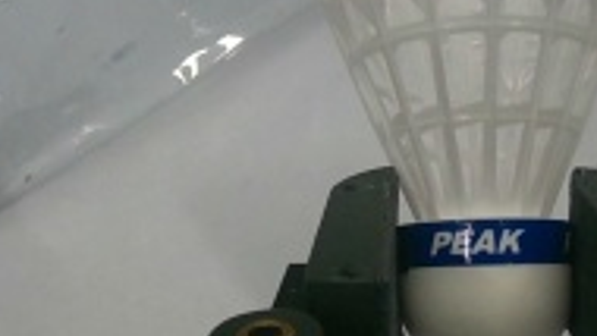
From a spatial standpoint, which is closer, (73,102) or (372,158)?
(372,158)

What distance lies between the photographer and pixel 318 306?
0.078m

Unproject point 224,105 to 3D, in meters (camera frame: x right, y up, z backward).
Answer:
(-0.025, 0.022, -0.265)

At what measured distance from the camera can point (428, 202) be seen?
10.0 centimetres

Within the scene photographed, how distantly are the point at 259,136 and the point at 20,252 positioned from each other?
0.288 ft

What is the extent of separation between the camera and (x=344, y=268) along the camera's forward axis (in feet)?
0.263

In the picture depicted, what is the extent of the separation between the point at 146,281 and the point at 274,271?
0.042m

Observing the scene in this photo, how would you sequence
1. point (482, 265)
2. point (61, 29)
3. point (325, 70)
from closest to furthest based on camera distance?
point (482, 265), point (325, 70), point (61, 29)

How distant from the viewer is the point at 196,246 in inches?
9.04

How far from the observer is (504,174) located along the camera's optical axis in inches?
3.79

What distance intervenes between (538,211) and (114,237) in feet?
0.567

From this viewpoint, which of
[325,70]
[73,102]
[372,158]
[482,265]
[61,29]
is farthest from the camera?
[61,29]

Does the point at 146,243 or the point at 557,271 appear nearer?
the point at 557,271

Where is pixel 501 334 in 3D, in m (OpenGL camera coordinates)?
(0.028, -0.023, -0.090)

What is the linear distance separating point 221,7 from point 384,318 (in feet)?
0.788

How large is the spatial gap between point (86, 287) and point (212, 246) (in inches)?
1.63

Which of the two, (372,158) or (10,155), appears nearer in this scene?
(372,158)

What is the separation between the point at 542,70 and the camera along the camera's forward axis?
0.095 metres

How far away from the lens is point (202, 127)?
0.261m

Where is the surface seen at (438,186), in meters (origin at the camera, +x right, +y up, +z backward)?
(0.020, -0.003, -0.099)

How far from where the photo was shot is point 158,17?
1.000ft

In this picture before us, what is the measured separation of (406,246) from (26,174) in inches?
8.00

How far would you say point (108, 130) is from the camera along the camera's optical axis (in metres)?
0.271
